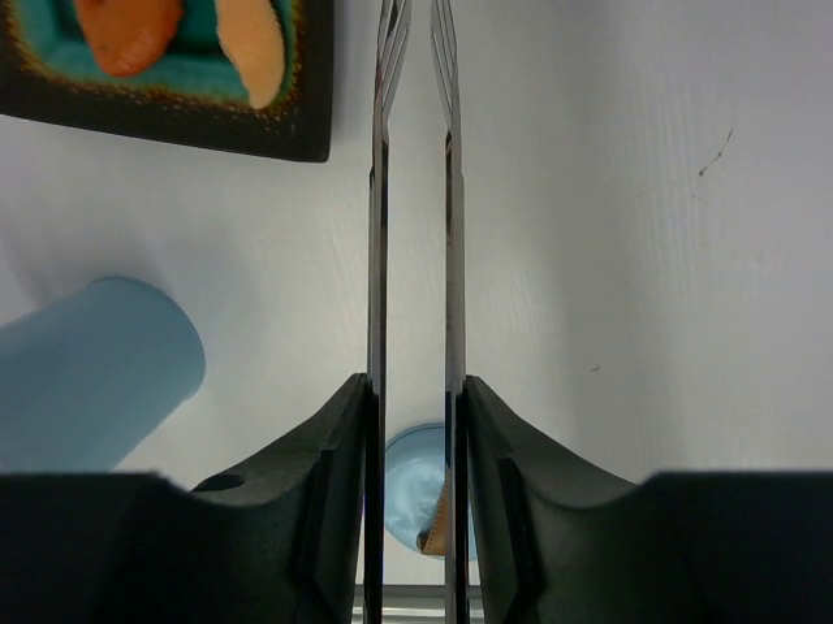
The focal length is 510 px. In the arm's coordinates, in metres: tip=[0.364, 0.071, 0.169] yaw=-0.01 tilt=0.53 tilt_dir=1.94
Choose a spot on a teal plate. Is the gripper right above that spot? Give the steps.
Teal plate: at (189, 100)
Spot straight below the gripper: (475, 251)
Gap right in the image ≈ -0.151 m
Gap up in the image ≈ 0.080 m
Image right, in the arm's axes = (cos(yaw), sin(yaw)) = (cos(-0.01), sin(-0.01)) = (1.000, -0.010)
Image up, in the arm's axes = (-sin(yaw), cos(yaw)) = (0.010, 1.000)
Move = gap right * image right + gap up * image up = -0.151 * (1.000, -0.010) + 0.080 * (0.010, 1.000) = (-0.150, 0.082) m
Goal = tip + move = (0.364, 0.071) + (-0.150, 0.082) = (0.214, 0.153) m
Distance to move = sqrt((-0.150)^2 + 0.082^2) = 0.171 m
Lined up (within 0.02 m)? 0.171 >= 0.02, so no
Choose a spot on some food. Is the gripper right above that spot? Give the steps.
Food: at (128, 33)
Spot straight below the gripper: (475, 251)
Gap right in the image ≈ -0.166 m
Gap up in the image ≈ 0.111 m
Image right, in the arm's axes = (cos(yaw), sin(yaw)) = (cos(-0.01), sin(-0.01)) = (1.000, -0.010)
Image up, in the arm's axes = (-sin(yaw), cos(yaw)) = (0.010, 1.000)
Move = gap right * image right + gap up * image up = -0.166 * (1.000, -0.010) + 0.111 * (0.010, 1.000) = (-0.165, 0.113) m
Goal = tip + move = (0.364, 0.071) + (-0.165, 0.113) = (0.199, 0.184) m
Distance to move = sqrt((-0.165)^2 + 0.113^2) = 0.200 m
Lined up (within 0.02 m)? 0.200 >= 0.02, so no
